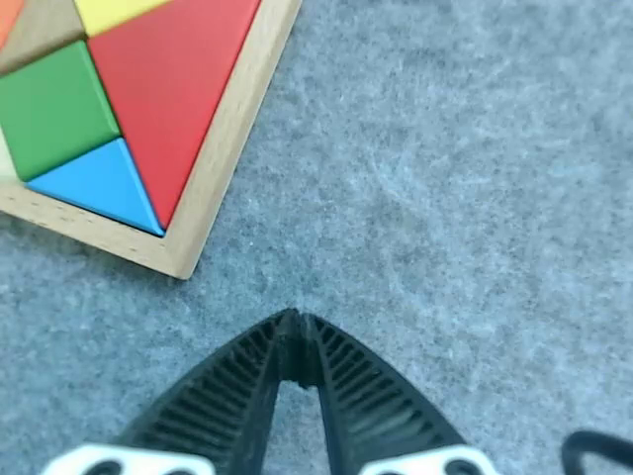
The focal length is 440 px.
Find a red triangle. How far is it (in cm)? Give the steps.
Location: (165, 63)
Opposite edges: (97, 67), (213, 114)
Apparent span = √((213 - 97)² + (114 - 67)²) = 125 px
True span ≈ 4.0 cm
Depth = focal length × true span / apparent span = 440 × 4.0 / 125 = 14.1 cm
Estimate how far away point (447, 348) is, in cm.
13.2
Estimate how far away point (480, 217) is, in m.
0.14
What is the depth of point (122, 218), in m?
0.13
